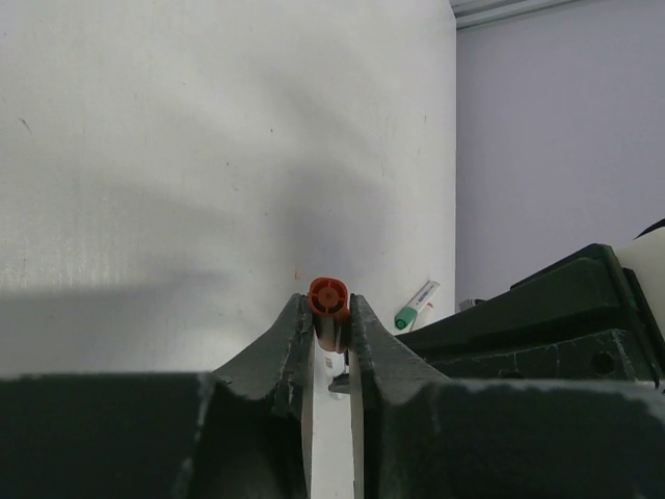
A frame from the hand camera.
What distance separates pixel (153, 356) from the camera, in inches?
about 6 inches

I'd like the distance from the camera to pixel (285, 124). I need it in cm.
about 21 centimeters

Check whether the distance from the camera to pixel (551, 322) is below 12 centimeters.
no

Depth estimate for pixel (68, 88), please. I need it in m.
about 0.11 meters

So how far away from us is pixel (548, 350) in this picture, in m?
about 0.16 meters

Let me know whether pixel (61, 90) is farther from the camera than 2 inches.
yes

